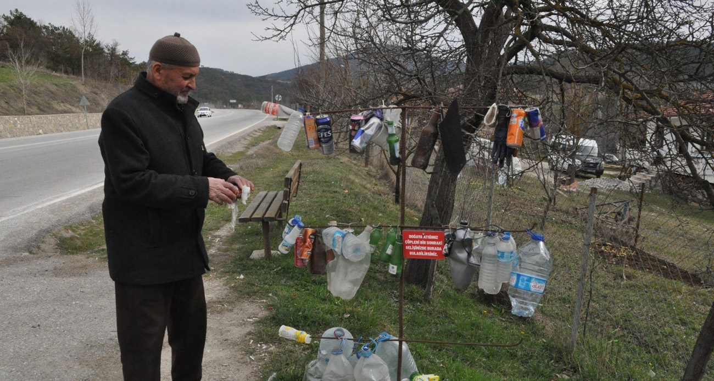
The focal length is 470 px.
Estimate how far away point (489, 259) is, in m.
2.926
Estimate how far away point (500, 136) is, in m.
2.742
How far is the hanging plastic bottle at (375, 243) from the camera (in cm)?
283.0
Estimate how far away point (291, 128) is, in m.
3.176
